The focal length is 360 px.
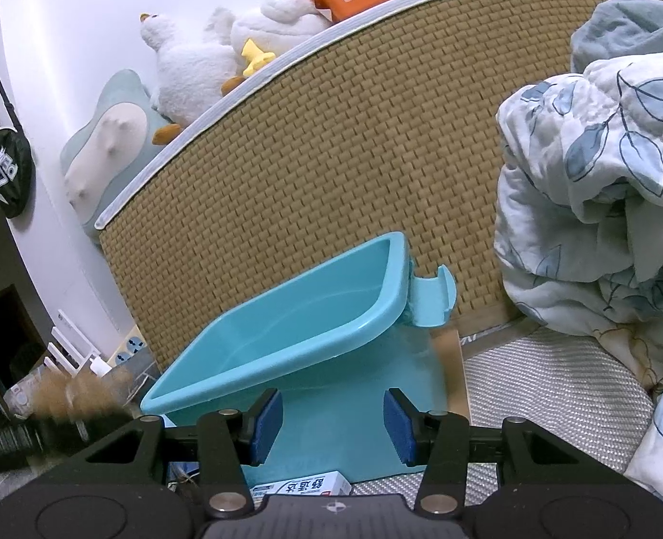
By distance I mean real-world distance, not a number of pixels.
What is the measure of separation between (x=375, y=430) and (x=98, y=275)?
71.7 cm

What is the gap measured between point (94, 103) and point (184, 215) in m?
0.504

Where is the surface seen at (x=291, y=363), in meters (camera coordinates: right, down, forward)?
(-0.024, 0.056, 0.207)

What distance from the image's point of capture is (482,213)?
0.398 meters

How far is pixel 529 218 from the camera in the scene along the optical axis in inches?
11.07

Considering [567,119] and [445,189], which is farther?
[445,189]

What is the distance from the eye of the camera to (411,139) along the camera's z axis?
16.26 inches

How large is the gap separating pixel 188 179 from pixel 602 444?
1.903 feet

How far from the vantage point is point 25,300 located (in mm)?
2853

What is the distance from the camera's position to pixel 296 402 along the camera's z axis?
0.237 m

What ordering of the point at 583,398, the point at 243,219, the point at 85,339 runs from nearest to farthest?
the point at 583,398
the point at 243,219
the point at 85,339

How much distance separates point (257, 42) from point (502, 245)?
0.458m

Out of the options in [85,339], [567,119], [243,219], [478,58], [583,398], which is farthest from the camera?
[85,339]

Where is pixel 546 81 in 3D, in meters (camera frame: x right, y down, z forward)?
(0.167, -0.155, 0.216)

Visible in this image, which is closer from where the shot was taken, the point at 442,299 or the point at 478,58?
the point at 442,299

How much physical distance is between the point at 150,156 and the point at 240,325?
38.6 cm

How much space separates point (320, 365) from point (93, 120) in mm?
755

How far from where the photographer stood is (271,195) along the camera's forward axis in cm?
47.8

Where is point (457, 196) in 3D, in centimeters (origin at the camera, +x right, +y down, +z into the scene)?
(15.1, -9.1, 40.6)

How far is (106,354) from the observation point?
0.669 metres

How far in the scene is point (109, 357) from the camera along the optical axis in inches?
26.38

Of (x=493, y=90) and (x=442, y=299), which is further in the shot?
(x=493, y=90)

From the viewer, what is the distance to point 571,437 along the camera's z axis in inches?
7.55
